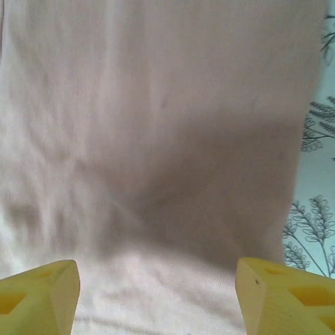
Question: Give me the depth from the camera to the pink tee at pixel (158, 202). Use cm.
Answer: 13.2cm

